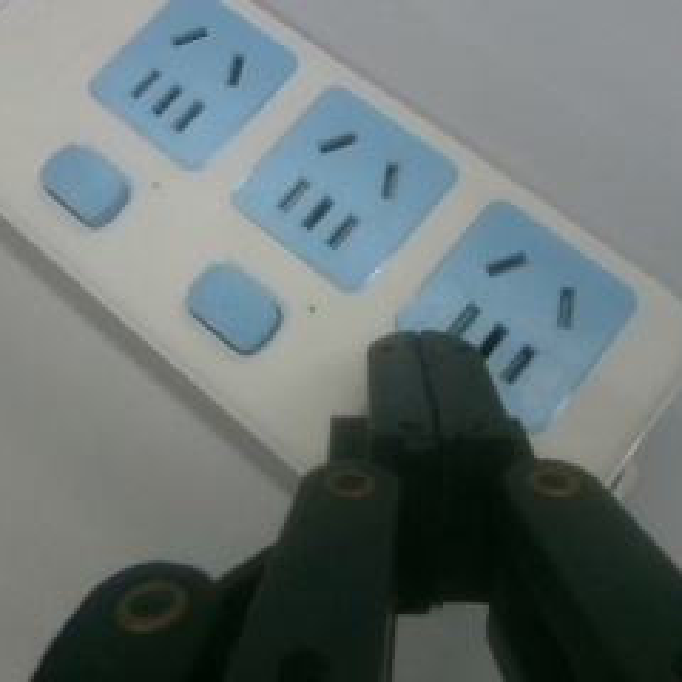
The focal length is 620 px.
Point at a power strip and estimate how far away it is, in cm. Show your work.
Pixel: (251, 203)
Edge pixels: (194, 383), (391, 101)
Apparent size = sqrt((391 - 194)^2 + (383 - 101)^2) = 344 px
Actual size ≈ 6.9 cm
Depth = focal length * actual size / apparent size = 620 * 6.9 / 344 = 12.4 cm
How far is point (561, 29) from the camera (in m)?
0.16
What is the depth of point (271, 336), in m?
0.12
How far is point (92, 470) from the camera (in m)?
0.14
